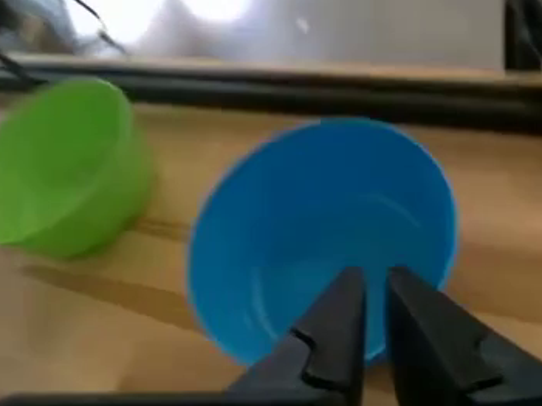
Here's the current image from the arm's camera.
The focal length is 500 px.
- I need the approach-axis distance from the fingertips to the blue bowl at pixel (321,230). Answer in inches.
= 5.5
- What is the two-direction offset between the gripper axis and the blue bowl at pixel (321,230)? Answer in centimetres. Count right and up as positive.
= (-1.5, -4.8)
